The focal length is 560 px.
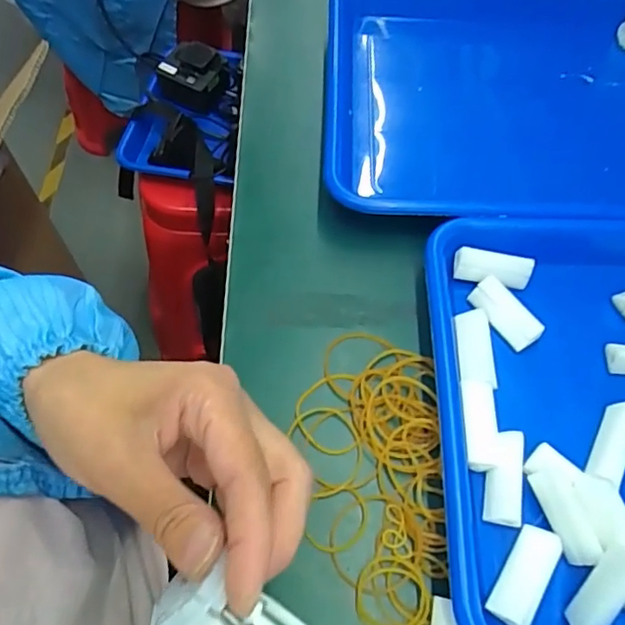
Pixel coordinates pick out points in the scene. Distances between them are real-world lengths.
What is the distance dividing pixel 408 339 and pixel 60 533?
0.21 metres

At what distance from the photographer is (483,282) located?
343 mm

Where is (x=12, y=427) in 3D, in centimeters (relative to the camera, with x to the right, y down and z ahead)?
(-13.6, 5.2, 25.4)

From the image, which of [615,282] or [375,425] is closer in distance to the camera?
[375,425]

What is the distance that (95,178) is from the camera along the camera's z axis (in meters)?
1.40

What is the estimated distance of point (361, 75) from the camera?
446mm

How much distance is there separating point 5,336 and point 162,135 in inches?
22.18

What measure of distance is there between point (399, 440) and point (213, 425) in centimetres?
13.9

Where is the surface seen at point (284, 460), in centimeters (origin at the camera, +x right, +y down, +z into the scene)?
(-1.1, 5.6, 21.0)

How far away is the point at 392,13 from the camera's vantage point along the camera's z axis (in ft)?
1.57

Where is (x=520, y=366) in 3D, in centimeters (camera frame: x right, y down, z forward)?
(12.4, 3.2, 33.2)

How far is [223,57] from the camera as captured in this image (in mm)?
805

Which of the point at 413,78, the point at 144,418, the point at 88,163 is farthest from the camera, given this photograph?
the point at 88,163

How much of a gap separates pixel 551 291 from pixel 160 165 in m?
0.54

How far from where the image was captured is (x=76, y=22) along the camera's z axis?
1024 mm

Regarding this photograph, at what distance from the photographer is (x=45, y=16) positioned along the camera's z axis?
1030mm

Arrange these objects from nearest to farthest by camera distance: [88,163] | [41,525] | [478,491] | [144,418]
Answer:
[144,418], [41,525], [478,491], [88,163]

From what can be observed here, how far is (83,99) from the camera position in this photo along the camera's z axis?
1250mm

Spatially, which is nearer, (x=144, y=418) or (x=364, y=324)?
(x=144, y=418)

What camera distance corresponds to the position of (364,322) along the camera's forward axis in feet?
1.13

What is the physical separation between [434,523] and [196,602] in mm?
151

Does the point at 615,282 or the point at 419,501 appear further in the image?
the point at 615,282

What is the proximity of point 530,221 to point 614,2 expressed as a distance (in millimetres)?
254
